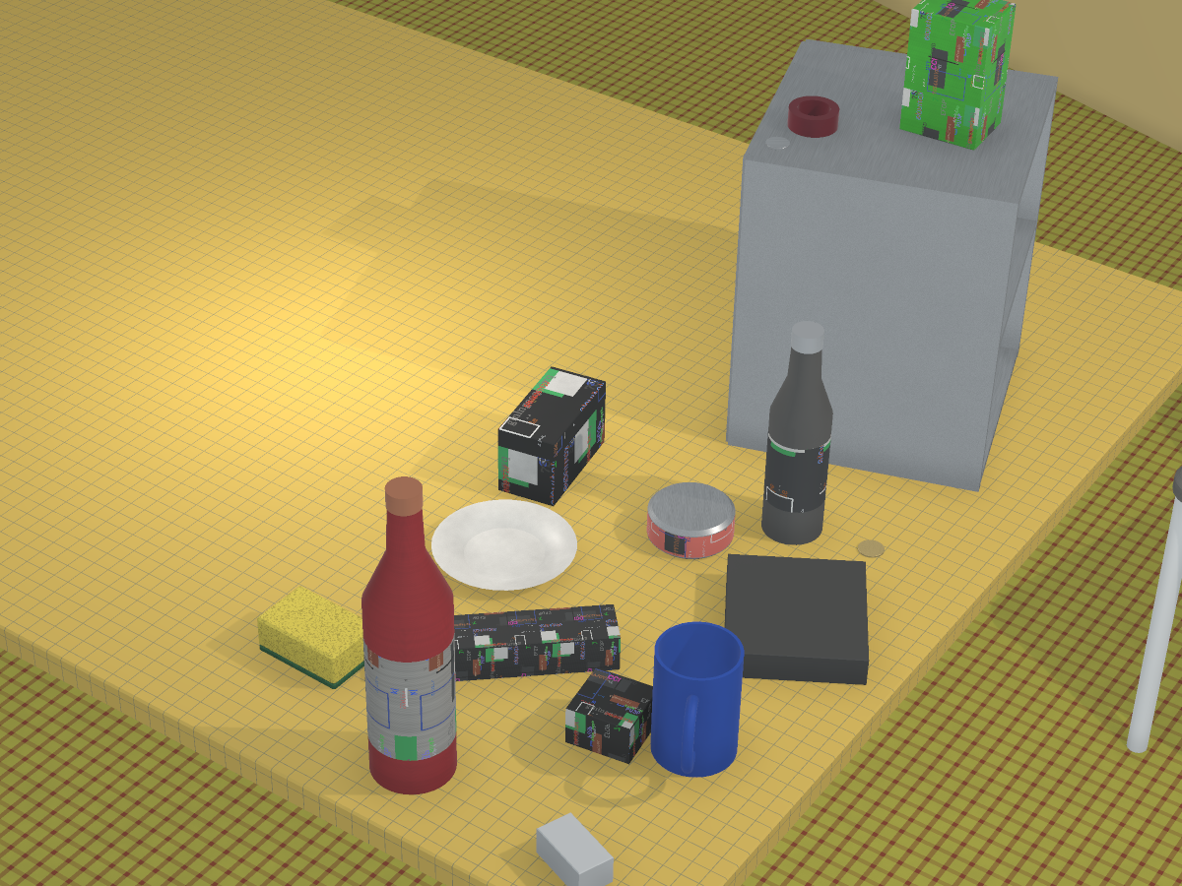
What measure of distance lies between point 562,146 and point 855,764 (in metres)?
0.955

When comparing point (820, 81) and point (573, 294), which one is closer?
point (820, 81)

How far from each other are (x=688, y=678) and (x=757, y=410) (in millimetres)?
490

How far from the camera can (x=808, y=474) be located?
2.352m

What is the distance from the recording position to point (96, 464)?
2487mm

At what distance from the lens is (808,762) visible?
7.070ft

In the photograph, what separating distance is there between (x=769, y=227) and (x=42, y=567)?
76.6 centimetres

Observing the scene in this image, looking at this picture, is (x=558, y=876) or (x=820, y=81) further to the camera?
(x=820, y=81)

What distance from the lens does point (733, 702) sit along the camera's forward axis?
6.907ft

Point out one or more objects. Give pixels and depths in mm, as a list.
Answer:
- box (536,642): 2217 mm

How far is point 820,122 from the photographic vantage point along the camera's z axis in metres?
2.364

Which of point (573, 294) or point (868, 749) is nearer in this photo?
point (573, 294)

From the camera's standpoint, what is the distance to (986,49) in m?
2.294

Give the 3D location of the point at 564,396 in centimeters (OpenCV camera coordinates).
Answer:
(-2.6, -4.7, 246.4)

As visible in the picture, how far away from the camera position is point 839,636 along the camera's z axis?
88.40 inches

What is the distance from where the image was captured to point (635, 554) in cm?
238.5

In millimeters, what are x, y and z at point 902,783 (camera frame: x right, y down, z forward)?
(421, 460, 3338)

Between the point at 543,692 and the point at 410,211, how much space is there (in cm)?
85.4
